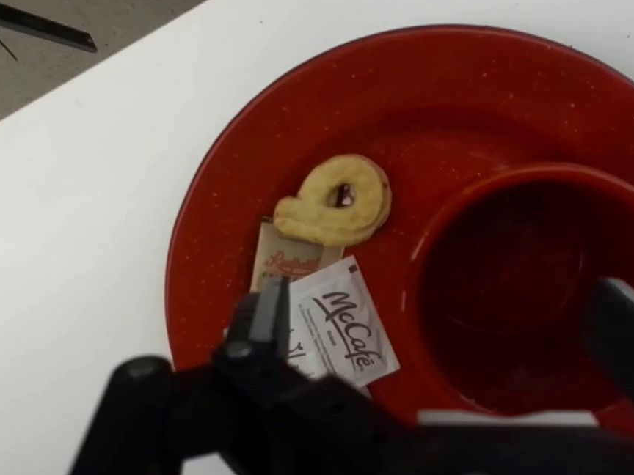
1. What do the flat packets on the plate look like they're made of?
They appear to be made of paper.
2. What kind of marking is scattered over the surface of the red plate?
Small pale speckles
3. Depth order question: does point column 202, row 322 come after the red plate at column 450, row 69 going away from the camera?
Yes
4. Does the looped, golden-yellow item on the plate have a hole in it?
Yes, it does
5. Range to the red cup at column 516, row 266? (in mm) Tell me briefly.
241 millimetres, roughly.
